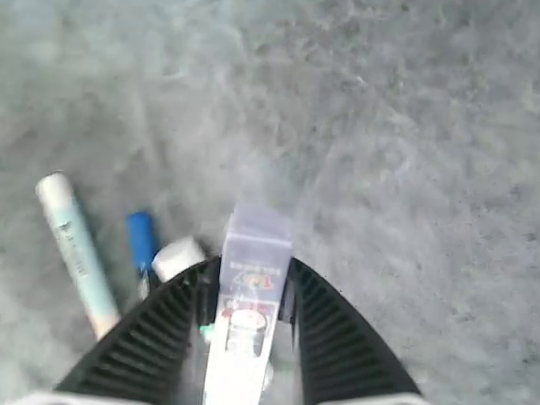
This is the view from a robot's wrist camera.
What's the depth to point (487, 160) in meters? 0.173 m
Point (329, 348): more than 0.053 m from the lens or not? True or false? True
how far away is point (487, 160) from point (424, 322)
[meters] 0.078 m
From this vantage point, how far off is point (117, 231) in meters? 0.201 m
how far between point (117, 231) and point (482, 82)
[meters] 0.168 m
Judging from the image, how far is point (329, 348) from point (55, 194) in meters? 0.143 m
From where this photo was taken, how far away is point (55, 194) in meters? 0.185 m
